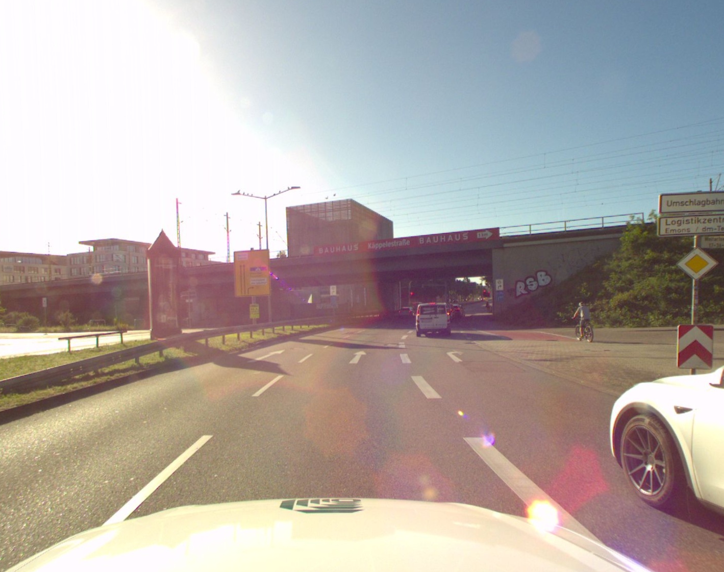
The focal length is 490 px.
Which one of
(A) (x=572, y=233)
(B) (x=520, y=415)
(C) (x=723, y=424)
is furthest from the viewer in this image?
(A) (x=572, y=233)

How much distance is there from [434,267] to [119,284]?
145 feet

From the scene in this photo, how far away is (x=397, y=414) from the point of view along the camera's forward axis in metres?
7.69

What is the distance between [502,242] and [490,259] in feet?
10.5

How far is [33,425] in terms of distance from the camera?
651cm

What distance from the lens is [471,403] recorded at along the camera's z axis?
332 inches

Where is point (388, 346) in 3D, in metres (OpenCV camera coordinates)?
(1.10, 2.81, 23.29)

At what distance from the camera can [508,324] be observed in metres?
38.0

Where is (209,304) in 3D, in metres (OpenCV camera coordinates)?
(-19.62, 2.32, 61.40)

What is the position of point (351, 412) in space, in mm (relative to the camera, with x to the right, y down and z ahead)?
(-200, 1970, 7719)

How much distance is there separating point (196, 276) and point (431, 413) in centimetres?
5639

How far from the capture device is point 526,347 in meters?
20.7

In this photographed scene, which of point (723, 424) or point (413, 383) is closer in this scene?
point (723, 424)

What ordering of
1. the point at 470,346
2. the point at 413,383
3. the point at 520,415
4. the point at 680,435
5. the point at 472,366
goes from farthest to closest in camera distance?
the point at 470,346
the point at 472,366
the point at 413,383
the point at 520,415
the point at 680,435

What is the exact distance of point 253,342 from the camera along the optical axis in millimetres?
23231

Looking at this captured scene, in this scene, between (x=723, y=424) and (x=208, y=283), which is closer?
(x=723, y=424)

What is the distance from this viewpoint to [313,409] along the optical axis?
7901 millimetres

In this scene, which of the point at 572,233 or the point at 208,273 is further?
the point at 208,273

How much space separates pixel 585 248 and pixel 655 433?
39.6 metres

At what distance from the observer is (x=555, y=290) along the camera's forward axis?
38650mm

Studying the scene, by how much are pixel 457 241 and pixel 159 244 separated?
2776 cm

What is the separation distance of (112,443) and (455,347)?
17.5m

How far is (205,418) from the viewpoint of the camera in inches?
280
